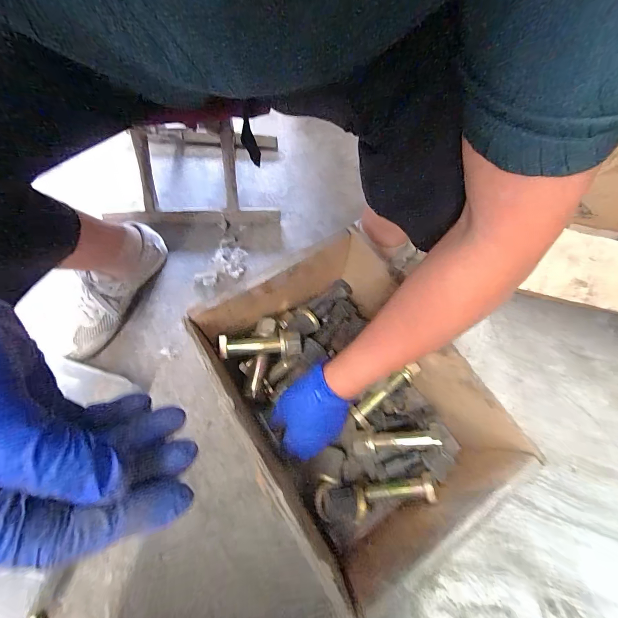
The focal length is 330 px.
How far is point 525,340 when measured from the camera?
622 mm

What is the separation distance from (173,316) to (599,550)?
756 millimetres

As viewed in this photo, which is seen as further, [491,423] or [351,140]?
[351,140]

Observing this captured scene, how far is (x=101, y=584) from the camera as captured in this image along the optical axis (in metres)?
0.462

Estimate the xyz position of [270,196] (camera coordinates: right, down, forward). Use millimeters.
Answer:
(-82, -240, 695)

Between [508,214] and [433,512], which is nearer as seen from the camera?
[508,214]

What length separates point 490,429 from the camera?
427 millimetres

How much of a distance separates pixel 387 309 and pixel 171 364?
406 millimetres

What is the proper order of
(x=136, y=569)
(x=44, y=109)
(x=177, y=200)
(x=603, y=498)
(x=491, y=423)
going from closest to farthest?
1. (x=44, y=109)
2. (x=491, y=423)
3. (x=136, y=569)
4. (x=603, y=498)
5. (x=177, y=200)

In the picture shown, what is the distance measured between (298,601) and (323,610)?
0.036m

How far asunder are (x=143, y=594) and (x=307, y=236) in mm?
614

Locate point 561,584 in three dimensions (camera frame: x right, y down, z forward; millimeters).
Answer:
(356, 388, 486)

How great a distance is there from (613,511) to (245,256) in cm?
72.6

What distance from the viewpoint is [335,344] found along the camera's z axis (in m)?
0.550

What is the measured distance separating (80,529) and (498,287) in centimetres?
27.7

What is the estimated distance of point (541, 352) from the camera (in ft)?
2.007

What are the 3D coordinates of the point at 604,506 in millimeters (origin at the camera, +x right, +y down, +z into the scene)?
(450, 299, 521)

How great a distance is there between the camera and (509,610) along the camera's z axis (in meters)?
0.472

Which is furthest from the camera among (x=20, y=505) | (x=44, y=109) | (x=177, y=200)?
(x=177, y=200)

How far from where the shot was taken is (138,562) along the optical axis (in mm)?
473

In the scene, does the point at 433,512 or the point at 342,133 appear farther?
the point at 342,133

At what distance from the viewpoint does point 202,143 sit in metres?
0.746

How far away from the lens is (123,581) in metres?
0.462
